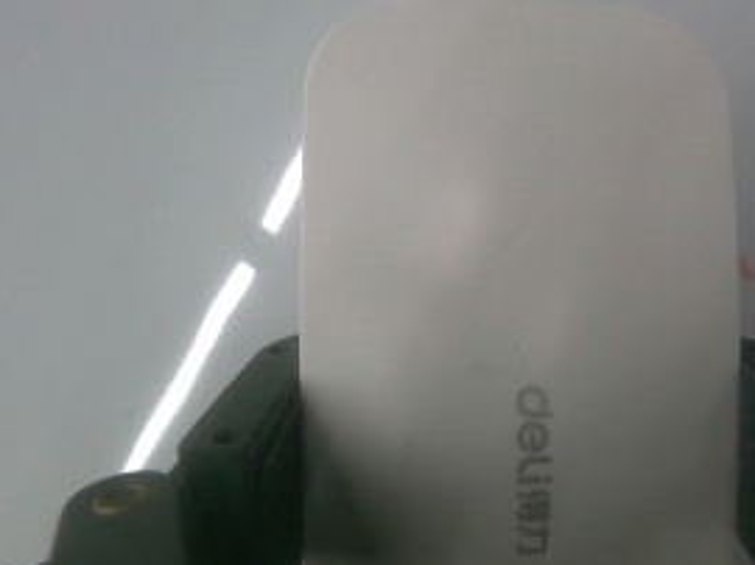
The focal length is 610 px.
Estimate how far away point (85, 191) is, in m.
0.162
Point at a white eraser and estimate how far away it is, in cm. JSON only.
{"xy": [518, 323], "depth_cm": 7.9}
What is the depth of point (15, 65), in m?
0.164
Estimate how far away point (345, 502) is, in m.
0.080
